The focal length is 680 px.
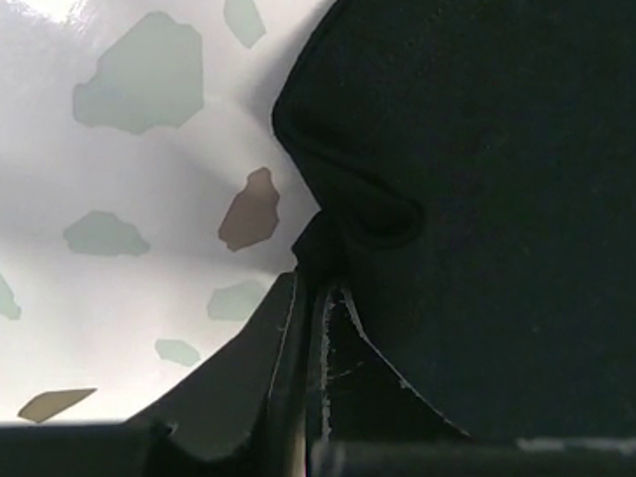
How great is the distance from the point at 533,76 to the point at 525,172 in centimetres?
2.2

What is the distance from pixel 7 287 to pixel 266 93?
0.07m

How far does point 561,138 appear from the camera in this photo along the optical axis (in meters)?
0.15

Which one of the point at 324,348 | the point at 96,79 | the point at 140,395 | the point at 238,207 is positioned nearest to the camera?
the point at 324,348

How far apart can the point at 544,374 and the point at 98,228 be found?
118mm

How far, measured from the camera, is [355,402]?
0.271 ft

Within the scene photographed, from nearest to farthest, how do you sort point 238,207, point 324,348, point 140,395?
point 324,348 → point 238,207 → point 140,395

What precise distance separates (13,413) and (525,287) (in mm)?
126

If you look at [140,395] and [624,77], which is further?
[140,395]

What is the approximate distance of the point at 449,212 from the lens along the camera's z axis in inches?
5.98

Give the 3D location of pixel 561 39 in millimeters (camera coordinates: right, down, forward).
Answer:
(50, -41, 134)

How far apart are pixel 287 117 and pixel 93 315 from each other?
0.06 meters

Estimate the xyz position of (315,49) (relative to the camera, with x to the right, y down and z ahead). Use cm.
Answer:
(0.0, -3.6, 12.9)

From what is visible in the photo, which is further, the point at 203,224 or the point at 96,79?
the point at 203,224

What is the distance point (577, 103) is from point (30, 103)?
0.362ft

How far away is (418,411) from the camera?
80 mm

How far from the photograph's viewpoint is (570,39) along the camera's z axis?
134 millimetres

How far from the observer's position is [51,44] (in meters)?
0.12

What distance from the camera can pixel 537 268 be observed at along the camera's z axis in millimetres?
162

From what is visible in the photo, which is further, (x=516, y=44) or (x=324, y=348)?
(x=516, y=44)

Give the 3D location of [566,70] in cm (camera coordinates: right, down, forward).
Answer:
(5.2, -3.5, 13.8)

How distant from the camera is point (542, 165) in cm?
14.8

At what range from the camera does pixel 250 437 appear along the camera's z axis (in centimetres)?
6.8
